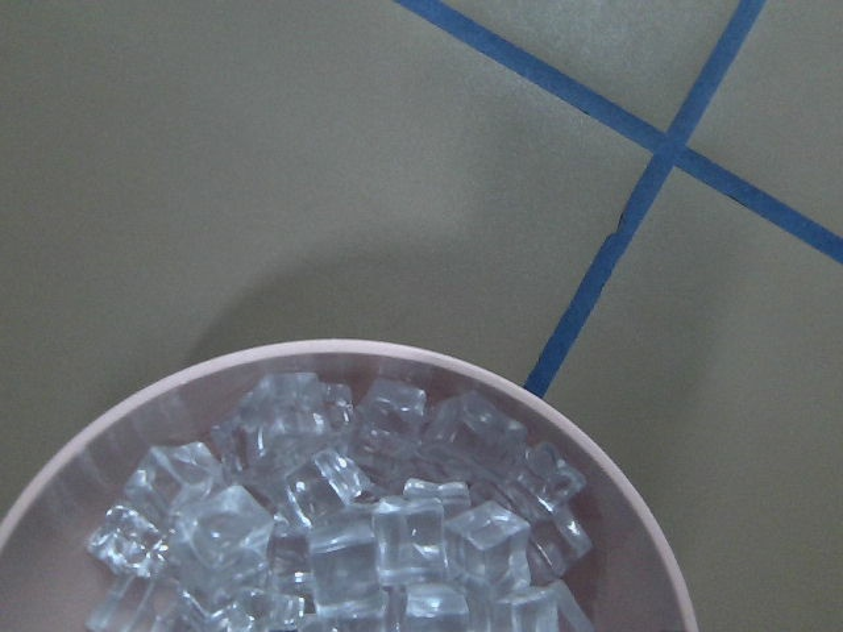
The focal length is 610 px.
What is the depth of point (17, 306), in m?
0.253
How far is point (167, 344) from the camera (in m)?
0.256
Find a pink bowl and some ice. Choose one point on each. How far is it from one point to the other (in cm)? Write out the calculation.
Pink bowl: pixel (627, 585), depth ≈ 19.2 cm
Ice: pixel (408, 526), depth ≈ 19.9 cm
Gap across the image ≈ 7.1 cm
Depth gap = 19.9 − 19.2 = 0.7 cm
Straight-line distance = √(gap across the image² + depth gap²) = √(7.1² + 0.7²) = 7.1 cm
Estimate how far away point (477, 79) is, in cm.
26.4
